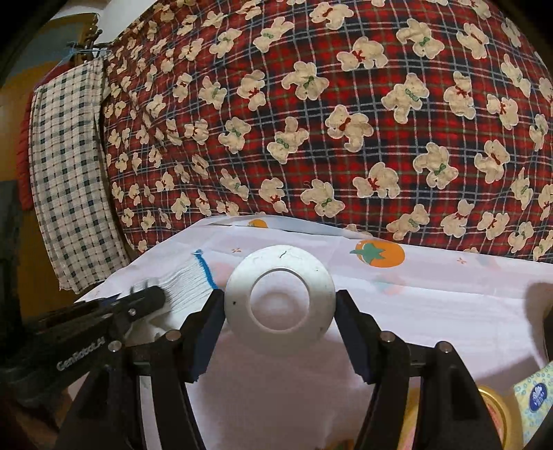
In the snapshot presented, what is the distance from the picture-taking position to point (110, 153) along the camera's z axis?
576 millimetres

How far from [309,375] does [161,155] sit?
659 mm

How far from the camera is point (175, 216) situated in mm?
598

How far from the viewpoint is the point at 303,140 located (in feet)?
1.020

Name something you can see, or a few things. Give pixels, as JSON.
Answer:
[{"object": "round white dish", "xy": [280, 297]}]

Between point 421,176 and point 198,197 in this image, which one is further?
point 198,197

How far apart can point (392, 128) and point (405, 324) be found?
26.0 cm

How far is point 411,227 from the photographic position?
0.310 meters

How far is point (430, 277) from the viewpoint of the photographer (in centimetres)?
24.7

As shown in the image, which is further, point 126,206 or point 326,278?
point 126,206

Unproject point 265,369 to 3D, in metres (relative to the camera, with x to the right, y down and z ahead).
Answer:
(-0.012, 0.117, 0.164)

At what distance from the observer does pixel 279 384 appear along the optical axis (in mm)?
148

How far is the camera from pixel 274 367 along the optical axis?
16.6 cm

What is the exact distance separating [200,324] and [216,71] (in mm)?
433

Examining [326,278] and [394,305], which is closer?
[326,278]

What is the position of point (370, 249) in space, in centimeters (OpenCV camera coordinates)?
(15.3, 1.9, 33.3)

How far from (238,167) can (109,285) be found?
335 millimetres

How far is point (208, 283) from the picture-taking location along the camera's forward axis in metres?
0.173
